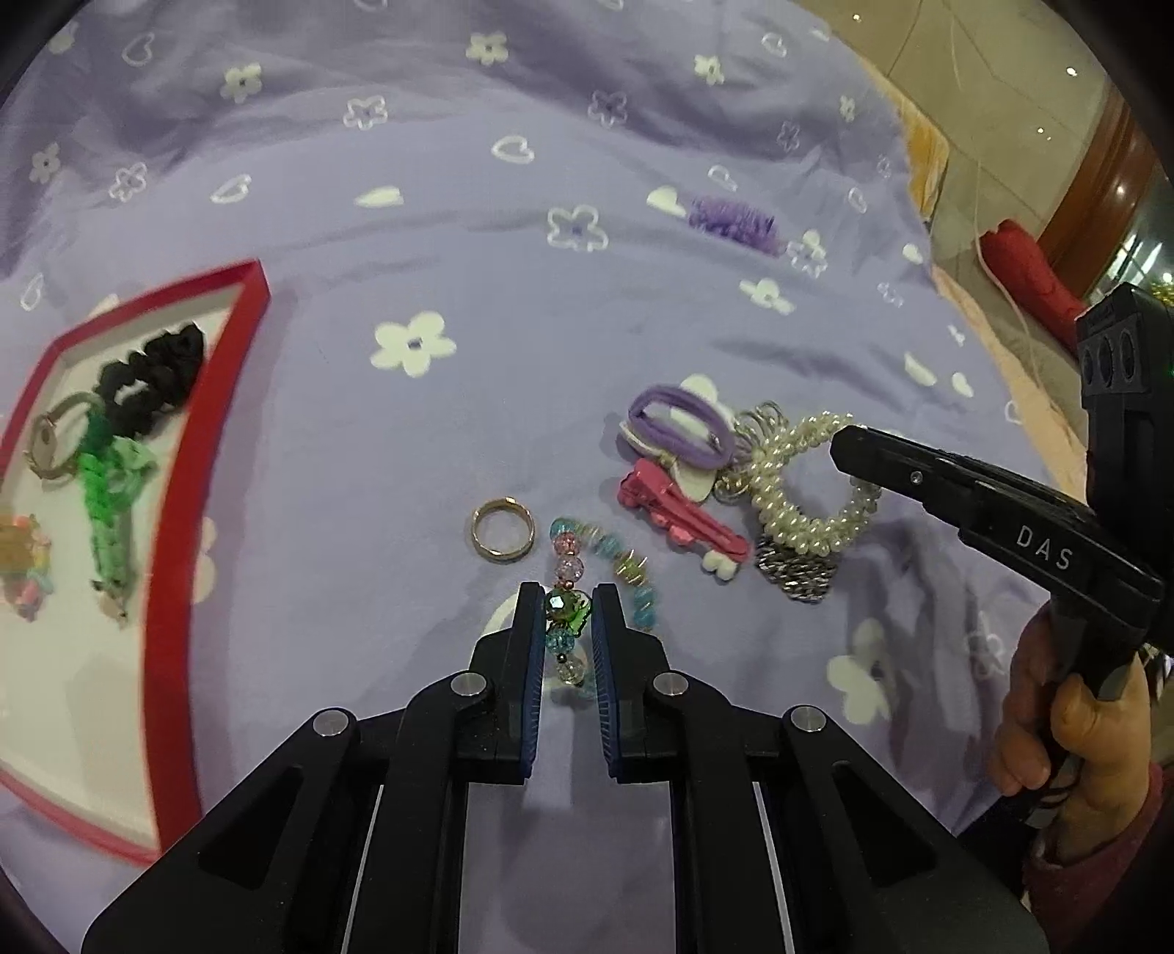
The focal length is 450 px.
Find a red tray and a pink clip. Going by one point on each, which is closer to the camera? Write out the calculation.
Red tray: at (197, 470), depth ≈ 13.8 cm
Pink clip: at (678, 505), depth ≈ 17.5 cm
Depths: 13.8 < 17.5
Closer to the camera: red tray
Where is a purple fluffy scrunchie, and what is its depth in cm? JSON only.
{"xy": [734, 219], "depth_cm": 29.6}
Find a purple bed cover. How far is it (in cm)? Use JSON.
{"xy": [439, 219], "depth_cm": 25.1}
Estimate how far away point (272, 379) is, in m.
0.181
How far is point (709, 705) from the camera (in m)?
0.072
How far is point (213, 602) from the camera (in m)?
0.125
